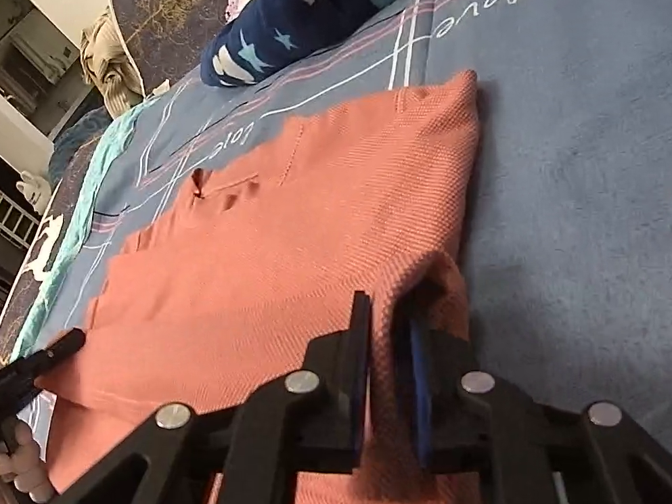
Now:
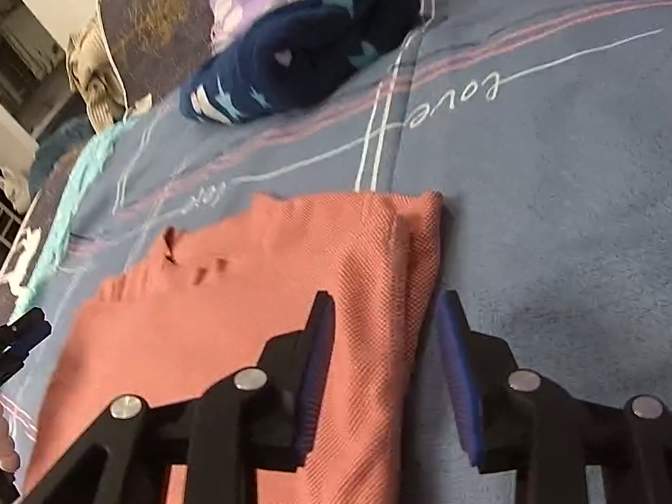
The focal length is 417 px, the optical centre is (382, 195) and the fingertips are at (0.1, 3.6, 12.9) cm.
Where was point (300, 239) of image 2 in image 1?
[335, 145]
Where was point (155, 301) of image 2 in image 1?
[184, 236]
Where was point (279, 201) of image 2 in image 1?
[311, 117]
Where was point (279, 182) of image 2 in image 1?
[310, 108]
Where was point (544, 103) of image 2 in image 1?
out of view
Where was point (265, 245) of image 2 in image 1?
[298, 159]
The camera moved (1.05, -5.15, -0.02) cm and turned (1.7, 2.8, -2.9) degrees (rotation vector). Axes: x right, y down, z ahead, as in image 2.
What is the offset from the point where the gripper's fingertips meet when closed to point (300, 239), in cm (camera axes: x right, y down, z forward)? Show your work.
In image 1: (335, 145)
Lens distortion: small
With the camera's turn undone = (335, 145) rotated by (-1.7, -2.8, 2.9) degrees = (317, 154)
Disparity in y = 154 − 239 = -85 px
Pixels from centre = 154 − 195 = -41 px
Depth = (focal length × move down − pixels from centre × move ahead) / disparity = (417 × (-5.15) − (-41) × (-0.02)) / (-85) = (-2147.55 − 0.82) / (-85) = -2148.37 / (-85) = 25.3 cm
Right of the camera = (x − centre x) × depth / focal length = (300 − 382) × 25.3 / 417 = -5.0 cm
Down from the camera = (y − centre y) × depth / focal length = (239 − 195) × 25.3 / 417 = 2.7 cm
From the fingertips = (right, down, depth) − fingertips = (-5.0, 2.7, 25.3) − (0.1, 3.6, 12.9) = (-5.1, -0.9, 12.4) cm
Would the fingertips close on that exact spot? no
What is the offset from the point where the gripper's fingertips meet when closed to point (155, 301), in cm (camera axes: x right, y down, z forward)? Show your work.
In image 1: (184, 236)
Lens distortion: too large to triangulate
Depth ≈ 29.5 cm
Right of the camera ≈ -18.4 cm
Down from the camera ≈ 8.6 cm
From the fingertips = (right, down, depth) − fingertips = (-18.4, 8.6, 29.5) − (0.1, 3.6, 12.9) = (-18.5, 5.0, 16.6) cm
Would the fingertips close on that exact spot? no
